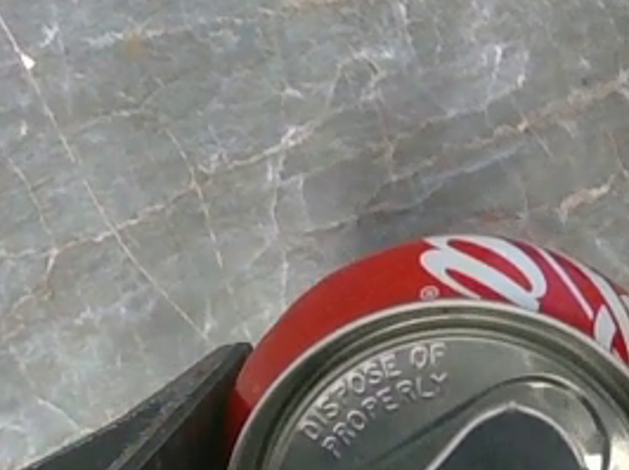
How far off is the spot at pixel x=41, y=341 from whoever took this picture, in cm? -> 23.3
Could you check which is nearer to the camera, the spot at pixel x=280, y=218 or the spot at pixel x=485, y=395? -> spot at pixel x=485, y=395
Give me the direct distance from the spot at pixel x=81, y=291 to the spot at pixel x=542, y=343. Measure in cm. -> 15.2
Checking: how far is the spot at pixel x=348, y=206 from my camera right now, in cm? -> 22.1
